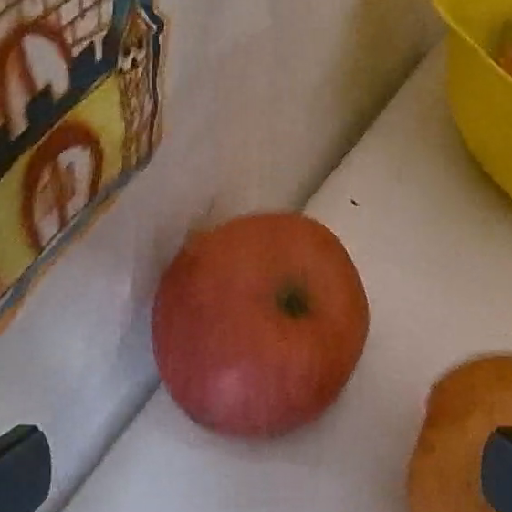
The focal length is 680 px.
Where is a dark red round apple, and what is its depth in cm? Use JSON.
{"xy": [258, 325], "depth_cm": 18.0}
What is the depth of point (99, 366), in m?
0.17
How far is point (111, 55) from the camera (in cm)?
13.4
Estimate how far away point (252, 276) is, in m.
0.19
